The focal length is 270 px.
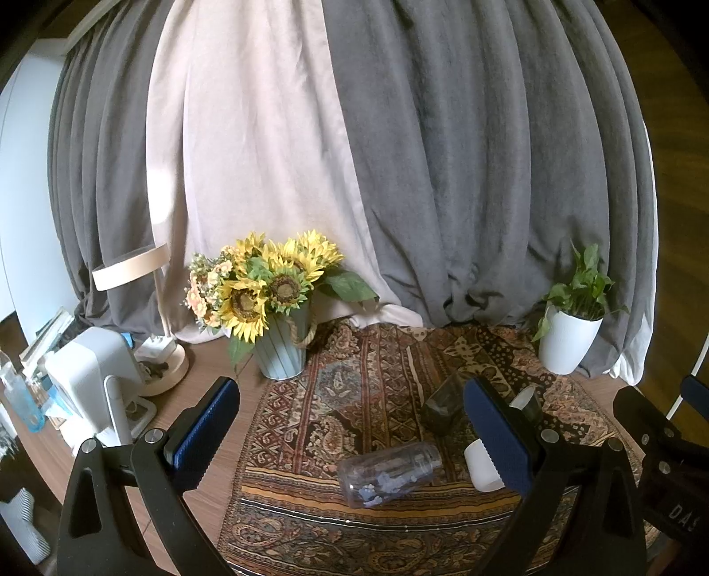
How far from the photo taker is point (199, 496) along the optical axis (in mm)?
266

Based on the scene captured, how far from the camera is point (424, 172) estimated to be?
1.403 feet

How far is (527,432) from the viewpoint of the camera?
6.5 cm

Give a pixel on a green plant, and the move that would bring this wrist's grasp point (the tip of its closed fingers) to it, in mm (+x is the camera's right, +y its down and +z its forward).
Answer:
(567, 341), offset (435, 48, 284)

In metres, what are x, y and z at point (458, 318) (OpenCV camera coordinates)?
(0.253, 0.043, 0.604)

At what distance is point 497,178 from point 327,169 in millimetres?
317

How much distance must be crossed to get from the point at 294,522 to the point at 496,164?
0.650 metres

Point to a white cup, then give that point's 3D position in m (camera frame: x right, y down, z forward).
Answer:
[483,470], at (0.168, 0.216, 0.266)

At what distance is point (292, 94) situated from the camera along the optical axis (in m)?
0.387

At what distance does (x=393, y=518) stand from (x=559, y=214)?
24.16 inches

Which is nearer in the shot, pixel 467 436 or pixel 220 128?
pixel 467 436

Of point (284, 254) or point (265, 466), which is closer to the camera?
point (265, 466)

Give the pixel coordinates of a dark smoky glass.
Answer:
(443, 406)

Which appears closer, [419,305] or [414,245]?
[414,245]

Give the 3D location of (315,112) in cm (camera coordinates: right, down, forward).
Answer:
(-6.7, -34.7, 41.3)

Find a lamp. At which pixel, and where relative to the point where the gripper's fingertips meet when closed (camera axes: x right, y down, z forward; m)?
(133, 270), offset (-0.376, -0.086, 0.227)

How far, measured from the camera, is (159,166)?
454 millimetres

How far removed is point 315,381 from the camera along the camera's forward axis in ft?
1.682

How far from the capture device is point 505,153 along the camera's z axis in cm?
37.8

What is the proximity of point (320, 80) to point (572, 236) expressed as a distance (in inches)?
24.56

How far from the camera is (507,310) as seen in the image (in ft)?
1.711
